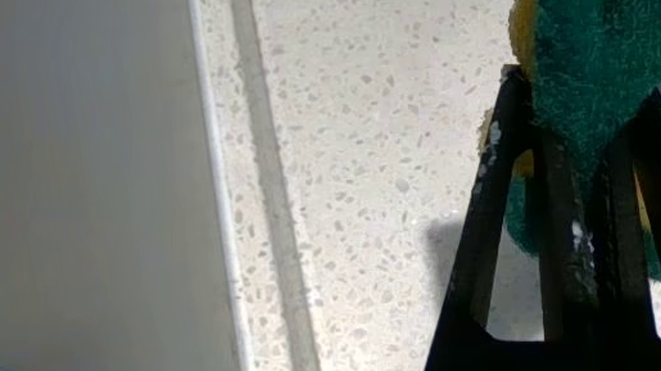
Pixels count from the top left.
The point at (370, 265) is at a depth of 34 centimeters.
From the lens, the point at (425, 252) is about 34 centimeters away.
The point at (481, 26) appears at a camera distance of 37 centimeters.
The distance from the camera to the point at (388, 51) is 38 centimeters.
